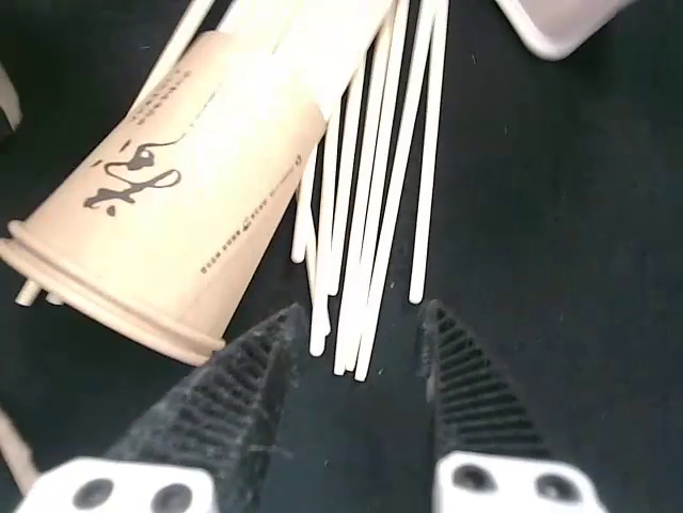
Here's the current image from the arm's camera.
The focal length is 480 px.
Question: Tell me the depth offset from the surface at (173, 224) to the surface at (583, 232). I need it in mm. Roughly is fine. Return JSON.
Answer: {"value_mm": 98}

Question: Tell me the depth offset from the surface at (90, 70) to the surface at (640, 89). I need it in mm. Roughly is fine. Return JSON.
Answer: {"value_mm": 57}

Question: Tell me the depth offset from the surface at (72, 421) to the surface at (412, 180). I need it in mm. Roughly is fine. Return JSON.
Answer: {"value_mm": 34}

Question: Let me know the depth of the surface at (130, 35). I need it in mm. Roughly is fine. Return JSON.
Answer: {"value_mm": 197}

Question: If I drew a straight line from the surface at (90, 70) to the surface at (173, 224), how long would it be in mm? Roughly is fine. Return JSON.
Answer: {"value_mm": 97}

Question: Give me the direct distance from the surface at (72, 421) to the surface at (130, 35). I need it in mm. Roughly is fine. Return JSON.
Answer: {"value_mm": 154}

